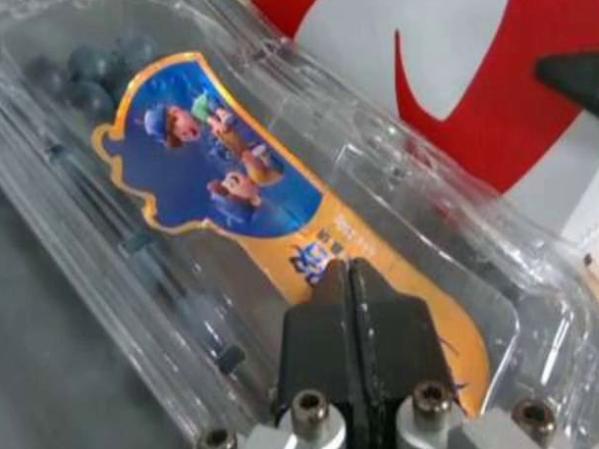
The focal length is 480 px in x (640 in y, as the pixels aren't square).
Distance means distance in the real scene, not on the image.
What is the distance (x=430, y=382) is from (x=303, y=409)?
0.03 meters

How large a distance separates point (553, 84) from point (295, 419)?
0.652 ft

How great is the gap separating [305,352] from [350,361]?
0.035 feet

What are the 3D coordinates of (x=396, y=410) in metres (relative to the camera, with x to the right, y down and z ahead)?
(0.021, 0.030, 0.100)

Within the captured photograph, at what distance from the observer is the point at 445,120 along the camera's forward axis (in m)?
0.28

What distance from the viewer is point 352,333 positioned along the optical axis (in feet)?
0.39

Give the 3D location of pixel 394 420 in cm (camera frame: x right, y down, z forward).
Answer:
(2.0, 3.2, 10.1)

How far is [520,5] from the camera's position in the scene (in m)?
0.24

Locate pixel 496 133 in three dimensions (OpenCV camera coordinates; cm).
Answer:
(10.5, -3.6, 25.5)

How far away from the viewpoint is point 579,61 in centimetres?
22.0

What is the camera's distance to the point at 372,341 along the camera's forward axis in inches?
4.48

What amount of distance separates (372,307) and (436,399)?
0.03 meters

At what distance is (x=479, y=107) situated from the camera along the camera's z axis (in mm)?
261

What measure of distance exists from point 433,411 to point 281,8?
0.34 metres

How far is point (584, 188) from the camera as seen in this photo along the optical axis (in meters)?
0.23

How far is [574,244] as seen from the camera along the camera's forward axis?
0.24 metres

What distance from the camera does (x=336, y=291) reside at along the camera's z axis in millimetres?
133
